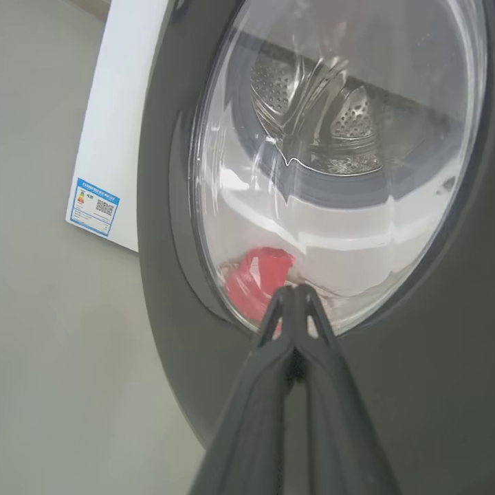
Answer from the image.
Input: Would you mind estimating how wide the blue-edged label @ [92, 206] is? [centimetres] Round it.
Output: The blue-edged label @ [92, 206] has a width of 7 centimetres.
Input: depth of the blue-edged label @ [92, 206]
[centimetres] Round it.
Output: The blue-edged label @ [92, 206] has a depth from the camera of 57 centimetres.
